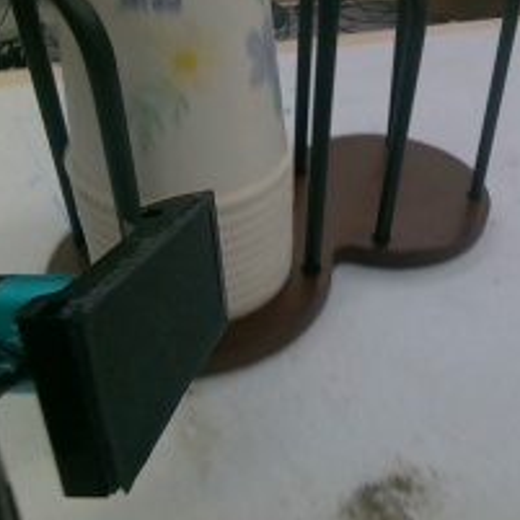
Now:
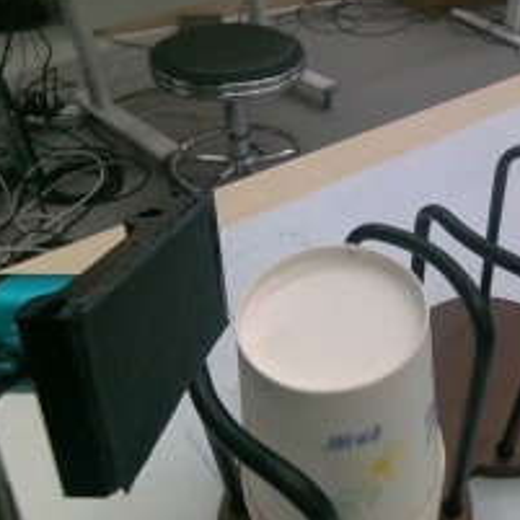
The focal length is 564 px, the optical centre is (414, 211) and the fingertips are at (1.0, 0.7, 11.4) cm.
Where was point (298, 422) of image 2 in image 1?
out of view
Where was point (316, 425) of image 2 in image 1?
out of view
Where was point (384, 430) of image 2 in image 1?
[185, 1]
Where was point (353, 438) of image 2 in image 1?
out of view
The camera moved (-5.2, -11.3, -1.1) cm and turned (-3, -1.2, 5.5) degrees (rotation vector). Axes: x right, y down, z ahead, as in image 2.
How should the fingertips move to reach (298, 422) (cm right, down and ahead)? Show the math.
Match in image 1: out of view, so can't triangulate
Estimated depth: about 14.1 cm
Right of the camera = (x - centre x) * depth / focal length = (298 - 414) * 14.1 / 564 = -2.9 cm
Down from the camera = (y - centre y) * depth / focal length = (422 - 211) * 14.1 / 564 = 5.3 cm
Offset = (right, down, depth) - fingertips = (-2.9, 5.3, 14.1) - (1.0, 0.7, 11.4) = (-3.9, 4.6, 2.7) cm
Is that point where the fingertips would close? no
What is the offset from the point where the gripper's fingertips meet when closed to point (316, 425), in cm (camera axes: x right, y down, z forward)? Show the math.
Match in image 1: out of view, so can't triangulate
Estimated depth: about 14.0 cm
Right of the camera = (x - centre x) * depth / focal length = (316 - 414) * 14.0 / 564 = -2.4 cm
Down from the camera = (y - centre y) * depth / focal length = (425 - 211) * 14.0 / 564 = 5.3 cm
Offset = (right, down, depth) - fingertips = (-2.4, 5.3, 14.0) - (1.0, 0.7, 11.4) = (-3.4, 4.6, 2.6) cm
Is that point where the fingertips would close? no
